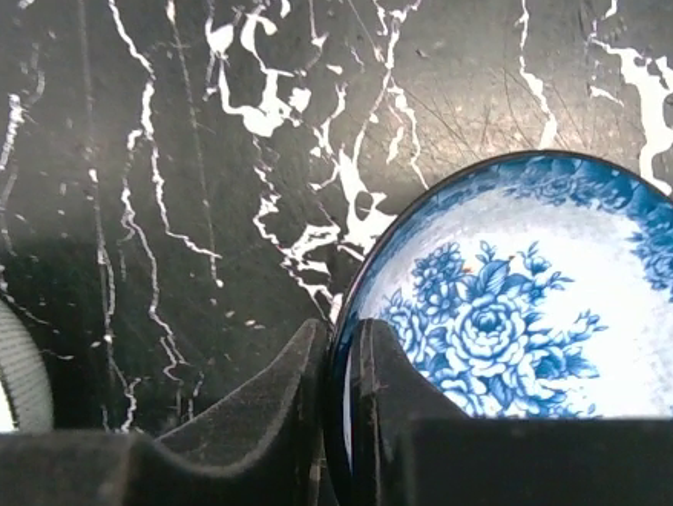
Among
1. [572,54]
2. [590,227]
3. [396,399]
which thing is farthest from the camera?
[572,54]

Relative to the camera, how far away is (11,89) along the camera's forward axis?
0.221 meters

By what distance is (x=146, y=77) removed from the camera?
0.213 metres

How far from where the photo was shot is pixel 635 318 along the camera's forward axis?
0.559 ft

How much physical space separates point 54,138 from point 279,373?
15.8 cm

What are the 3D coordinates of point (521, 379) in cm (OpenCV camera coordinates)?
(5.5, 3.7, 17.3)

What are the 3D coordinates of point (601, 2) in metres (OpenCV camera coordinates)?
(0.085, -0.080, 0.187)

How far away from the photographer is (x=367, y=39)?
20.0 cm

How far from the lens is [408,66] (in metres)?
0.199

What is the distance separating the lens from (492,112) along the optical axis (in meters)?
0.196

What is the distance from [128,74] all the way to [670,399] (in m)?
0.204

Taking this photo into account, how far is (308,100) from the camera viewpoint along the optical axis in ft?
0.672

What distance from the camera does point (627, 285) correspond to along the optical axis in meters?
0.170

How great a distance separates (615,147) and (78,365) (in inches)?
8.03

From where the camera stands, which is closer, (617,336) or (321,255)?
(617,336)

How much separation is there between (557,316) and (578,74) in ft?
0.262

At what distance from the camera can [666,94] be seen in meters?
0.187

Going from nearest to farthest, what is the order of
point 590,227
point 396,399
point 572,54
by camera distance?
point 396,399 → point 590,227 → point 572,54

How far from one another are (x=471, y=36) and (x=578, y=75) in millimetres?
37

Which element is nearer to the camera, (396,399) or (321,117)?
(396,399)

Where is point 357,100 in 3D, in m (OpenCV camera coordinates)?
(0.007, -0.051, 0.202)

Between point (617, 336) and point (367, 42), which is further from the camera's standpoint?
point (367, 42)

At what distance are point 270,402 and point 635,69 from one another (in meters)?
0.165
